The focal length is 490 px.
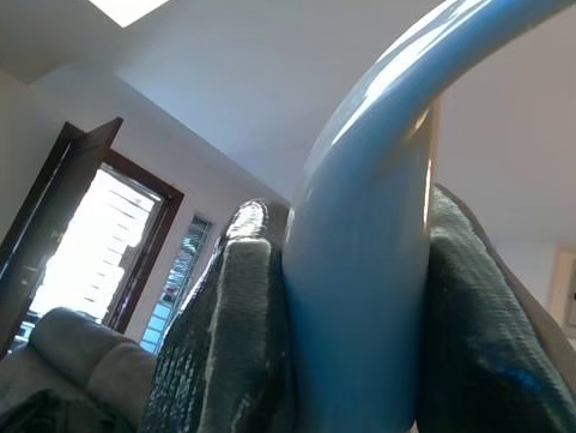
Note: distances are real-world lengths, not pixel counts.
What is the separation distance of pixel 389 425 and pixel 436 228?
29mm

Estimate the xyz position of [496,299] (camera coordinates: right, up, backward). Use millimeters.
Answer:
(25, -10, -60)

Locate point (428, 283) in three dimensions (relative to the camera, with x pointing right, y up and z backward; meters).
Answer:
(0.019, -0.009, -0.068)

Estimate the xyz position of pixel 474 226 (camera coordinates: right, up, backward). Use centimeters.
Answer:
(2.9, -0.1, -7.7)

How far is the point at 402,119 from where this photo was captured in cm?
6.0

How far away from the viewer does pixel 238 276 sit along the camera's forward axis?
66 mm

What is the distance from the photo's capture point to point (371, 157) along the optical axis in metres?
0.061

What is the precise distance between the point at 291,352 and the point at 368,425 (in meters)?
0.016

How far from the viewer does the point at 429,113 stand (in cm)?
6.4

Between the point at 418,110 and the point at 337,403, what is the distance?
41 millimetres

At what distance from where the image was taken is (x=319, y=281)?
0.066 meters

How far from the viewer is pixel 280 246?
7.1cm

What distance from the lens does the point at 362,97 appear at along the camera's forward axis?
6.5cm

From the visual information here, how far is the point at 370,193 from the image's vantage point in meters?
0.062

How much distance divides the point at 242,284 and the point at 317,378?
0.67 inches

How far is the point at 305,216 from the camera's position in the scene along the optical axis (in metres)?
0.066

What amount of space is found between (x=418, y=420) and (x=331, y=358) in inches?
0.60
